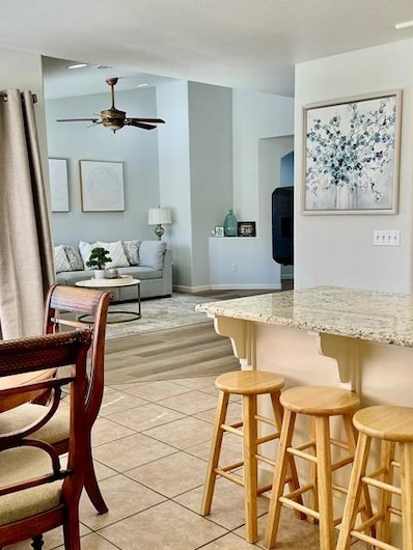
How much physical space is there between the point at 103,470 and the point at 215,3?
2.54m

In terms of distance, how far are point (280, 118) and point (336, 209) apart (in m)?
4.56

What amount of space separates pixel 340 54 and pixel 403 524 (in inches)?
137

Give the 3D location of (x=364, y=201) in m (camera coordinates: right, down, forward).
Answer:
(1.15, -0.53, 4.33)

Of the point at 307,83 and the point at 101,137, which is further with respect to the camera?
the point at 101,137

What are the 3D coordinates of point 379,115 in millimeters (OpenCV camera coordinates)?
(1205, -1109, 4181)

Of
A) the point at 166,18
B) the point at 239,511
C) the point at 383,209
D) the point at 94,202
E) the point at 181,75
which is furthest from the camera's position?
the point at 94,202

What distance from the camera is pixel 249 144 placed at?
9.24 metres

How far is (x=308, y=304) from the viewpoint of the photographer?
2491 millimetres

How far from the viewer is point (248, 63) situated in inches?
186

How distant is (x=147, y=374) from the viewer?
4796mm

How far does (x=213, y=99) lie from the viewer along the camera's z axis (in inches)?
358

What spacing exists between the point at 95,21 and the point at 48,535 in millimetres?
2809

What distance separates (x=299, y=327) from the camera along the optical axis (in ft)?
7.02

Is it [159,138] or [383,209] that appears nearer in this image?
[383,209]

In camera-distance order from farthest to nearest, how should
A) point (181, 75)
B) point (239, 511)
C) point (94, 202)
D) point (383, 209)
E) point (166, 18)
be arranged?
1. point (94, 202)
2. point (181, 75)
3. point (383, 209)
4. point (166, 18)
5. point (239, 511)

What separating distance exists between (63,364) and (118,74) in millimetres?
6496

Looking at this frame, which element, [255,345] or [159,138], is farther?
[159,138]

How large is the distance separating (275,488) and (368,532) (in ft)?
1.33

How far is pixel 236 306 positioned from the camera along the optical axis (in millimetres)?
2514

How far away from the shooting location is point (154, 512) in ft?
8.50

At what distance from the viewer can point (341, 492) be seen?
2340mm

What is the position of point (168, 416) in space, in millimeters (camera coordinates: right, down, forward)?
(-241, 901, 3791)
